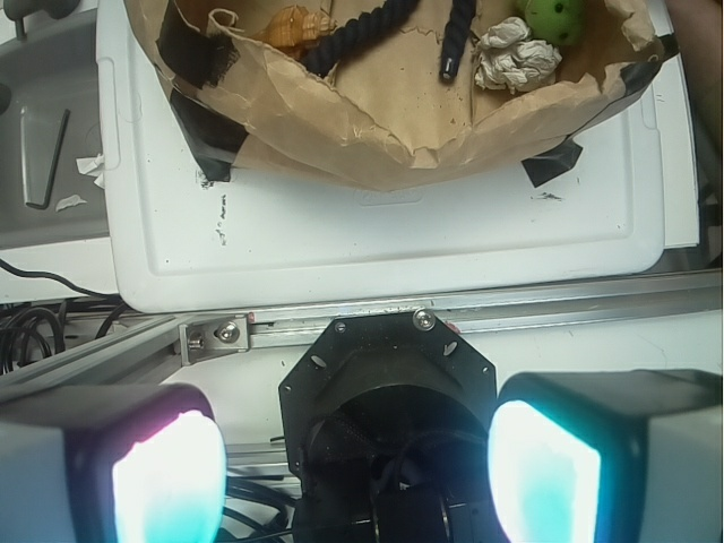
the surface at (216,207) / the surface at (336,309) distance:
11.6 cm
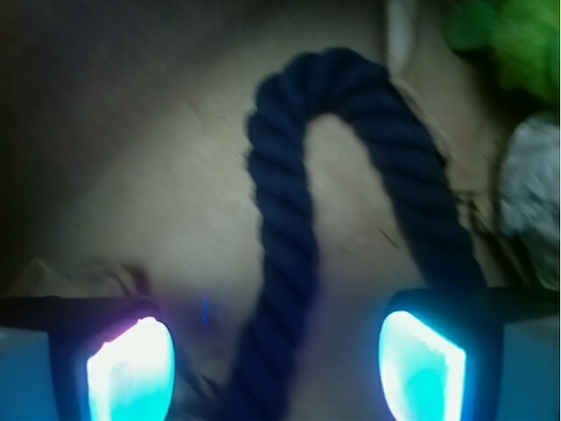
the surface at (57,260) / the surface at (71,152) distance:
3.9 cm
